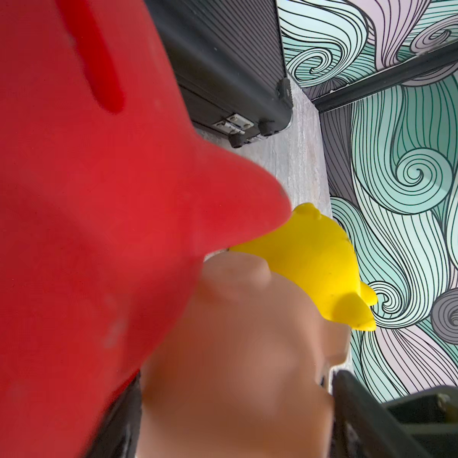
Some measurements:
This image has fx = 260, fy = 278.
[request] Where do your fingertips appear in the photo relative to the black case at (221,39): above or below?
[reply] Below
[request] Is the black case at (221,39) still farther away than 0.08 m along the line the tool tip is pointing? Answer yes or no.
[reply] Yes
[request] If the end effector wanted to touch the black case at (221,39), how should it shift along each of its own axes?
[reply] Left by 0.007 m, up by 0.117 m, forward by 0.125 m
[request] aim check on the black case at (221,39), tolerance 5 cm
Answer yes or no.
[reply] No
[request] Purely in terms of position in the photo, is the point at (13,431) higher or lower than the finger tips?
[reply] Lower
